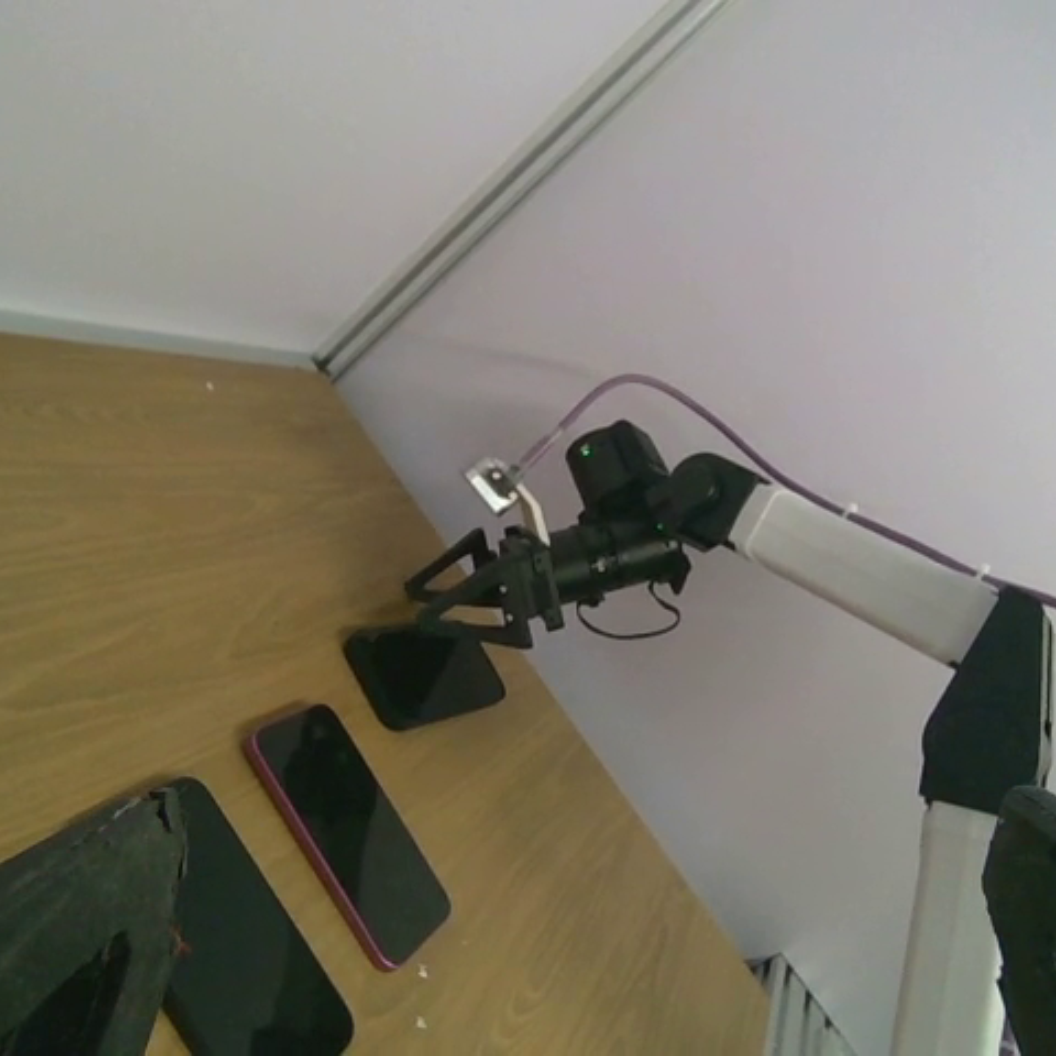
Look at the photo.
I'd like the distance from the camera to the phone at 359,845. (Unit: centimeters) 47.1 cm
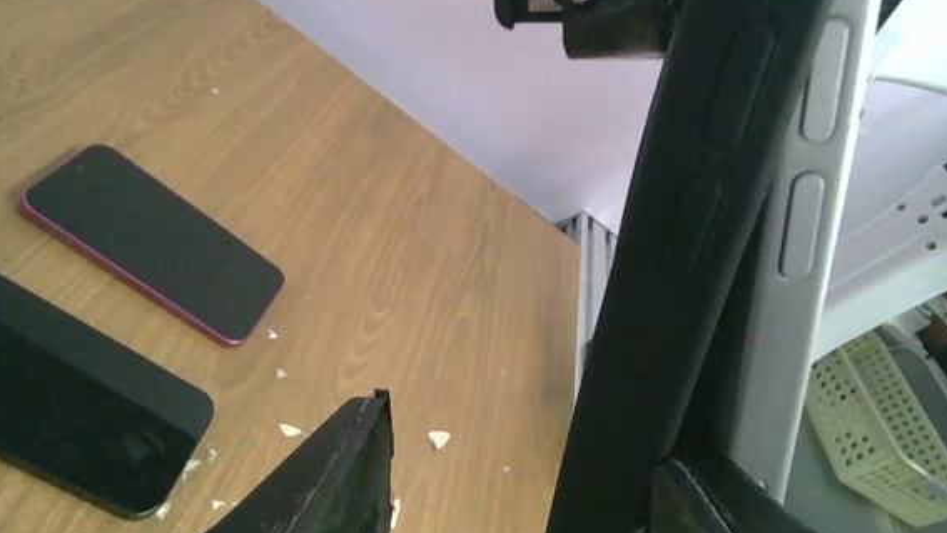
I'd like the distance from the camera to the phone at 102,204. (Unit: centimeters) 38.2 cm
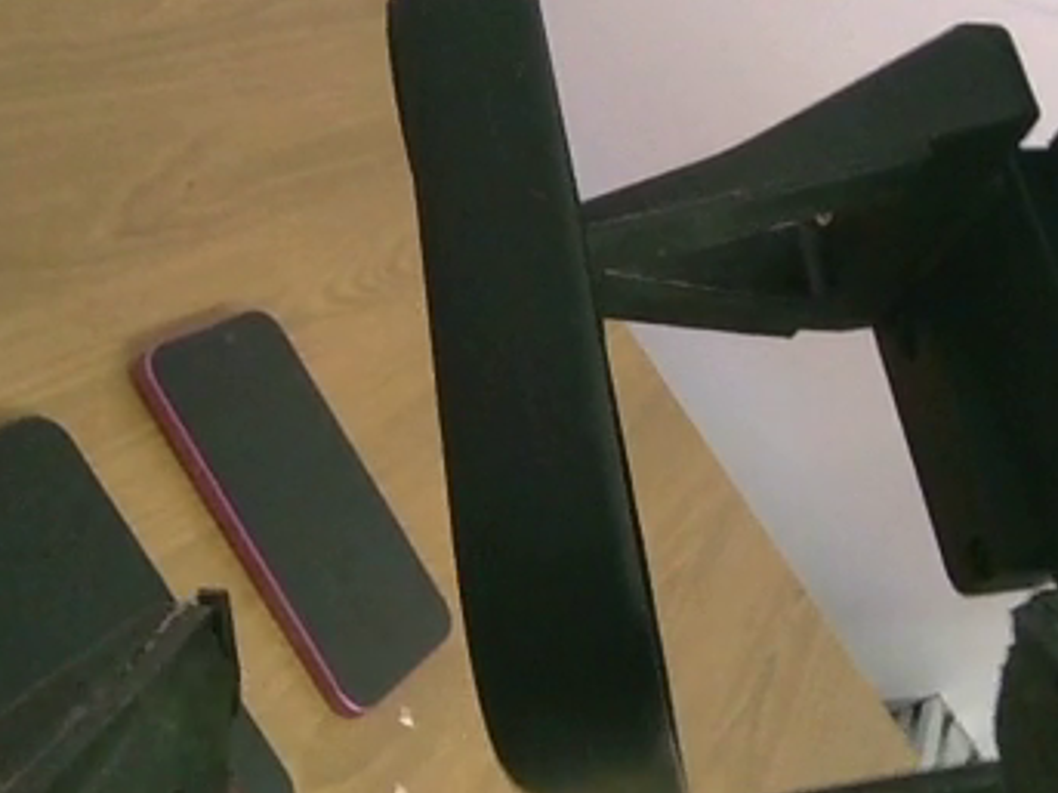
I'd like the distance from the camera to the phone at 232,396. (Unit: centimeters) 43.4 cm
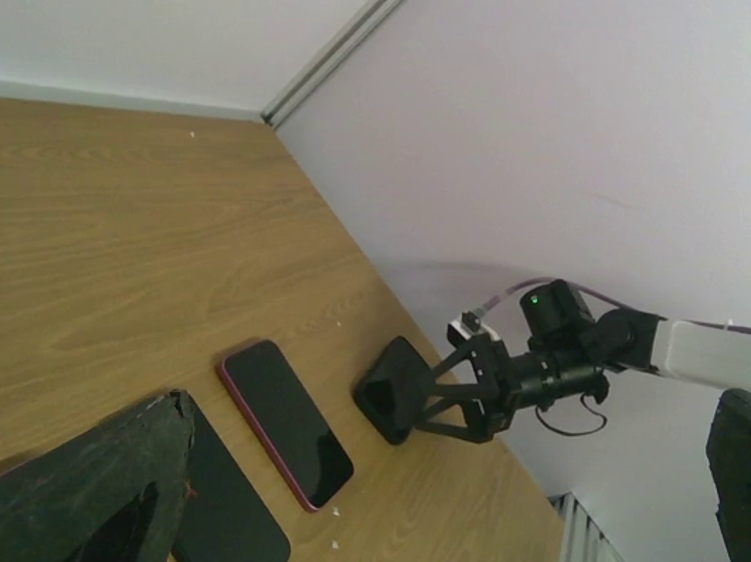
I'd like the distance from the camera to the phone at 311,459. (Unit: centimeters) 46.5 cm
